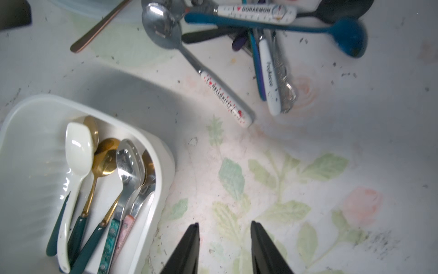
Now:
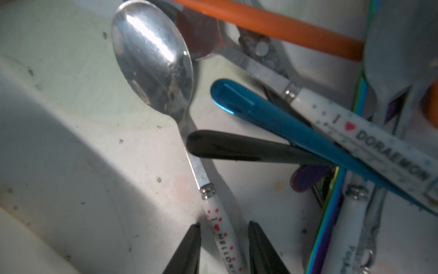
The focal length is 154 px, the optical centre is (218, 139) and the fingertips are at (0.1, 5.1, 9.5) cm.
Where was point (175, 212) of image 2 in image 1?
[191, 93]
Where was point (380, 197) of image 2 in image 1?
[270, 34]
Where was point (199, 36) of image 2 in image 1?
[176, 9]
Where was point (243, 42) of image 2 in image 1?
[193, 2]
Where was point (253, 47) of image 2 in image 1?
[197, 2]
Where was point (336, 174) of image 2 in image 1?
[249, 35]
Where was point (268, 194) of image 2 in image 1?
[230, 66]
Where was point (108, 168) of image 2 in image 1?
[155, 86]
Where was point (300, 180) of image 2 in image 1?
[235, 45]
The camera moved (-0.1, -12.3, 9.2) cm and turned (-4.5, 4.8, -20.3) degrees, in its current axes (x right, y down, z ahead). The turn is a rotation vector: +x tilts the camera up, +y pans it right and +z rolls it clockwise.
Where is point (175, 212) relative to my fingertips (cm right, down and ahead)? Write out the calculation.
Match in image 1: (191, 93)
Lens distortion: small
Without the rotation = (191, 93) rotated by (4.5, -4.8, 20.3) degrees = (197, 70)
Disparity in y = 70 - 212 = -142 px
Pixels from centre = 70 - 139 = -69 px
Depth = (focal length * move down - pixels from centre * move ahead) / disparity = (154 * (-12.3) - (-69) * 9.2) / (-142) = (-1894.2 - (-634.8)) / (-142) = -1259.4 / (-142) = 8.9 cm
Right of the camera: about -2.5 cm
Down from the camera: about 3.9 cm
From the fingertips = (right, down, depth) - fingertips = (-2.5, 3.9, 8.9) - (0.1, 5.1, 9.5) = (-2.6, -1.2, -0.6) cm
If I closed now, would that point be between the fingertips? maybe
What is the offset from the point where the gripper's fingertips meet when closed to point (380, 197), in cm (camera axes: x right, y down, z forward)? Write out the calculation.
Match in image 1: (270, 34)
Lens distortion: small, but non-square pixels can throw off triangulation
Estimated depth: about 8.0 cm
Right of the camera: about 8.4 cm
Down from the camera: about 2.8 cm
From the fingertips = (right, down, depth) - fingertips = (8.4, 2.8, 8.0) - (0.1, 5.1, 9.5) = (8.3, -2.3, -1.5) cm
If I closed now, would that point be between the fingertips? no
